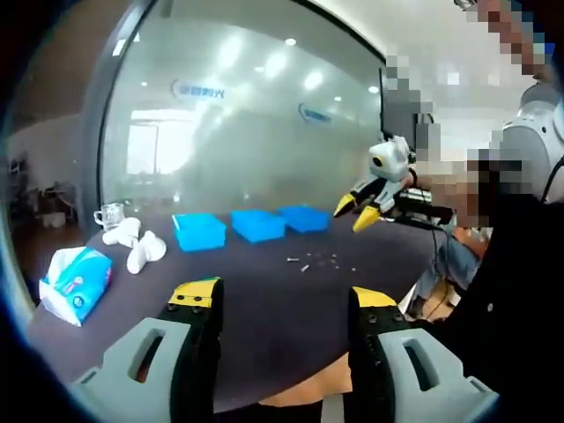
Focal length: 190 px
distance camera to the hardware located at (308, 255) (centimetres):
42.2
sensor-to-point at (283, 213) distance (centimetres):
67.7
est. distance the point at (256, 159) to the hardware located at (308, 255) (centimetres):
54.7
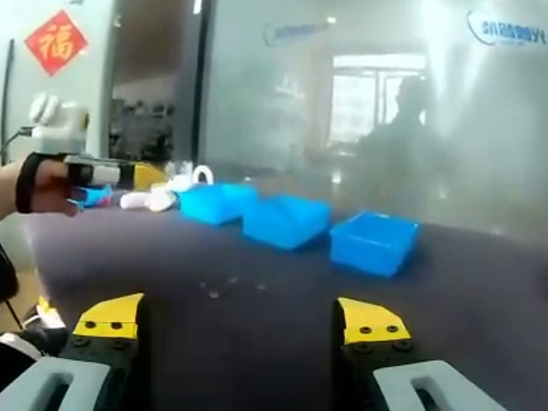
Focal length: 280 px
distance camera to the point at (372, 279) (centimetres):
38.6
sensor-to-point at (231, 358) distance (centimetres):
22.7
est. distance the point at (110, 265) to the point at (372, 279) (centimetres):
37.6
